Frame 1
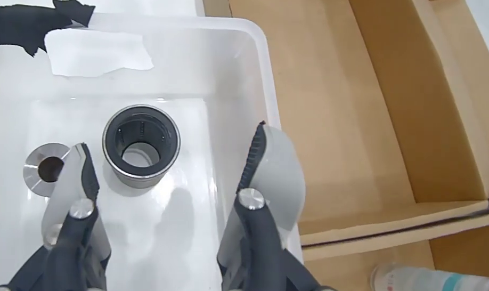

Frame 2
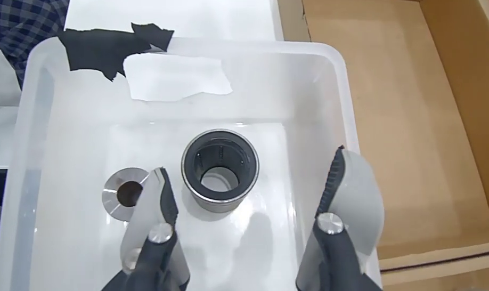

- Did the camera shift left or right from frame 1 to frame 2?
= left
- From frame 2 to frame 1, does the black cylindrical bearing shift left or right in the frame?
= left
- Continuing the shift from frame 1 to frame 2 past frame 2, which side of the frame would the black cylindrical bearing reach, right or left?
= right
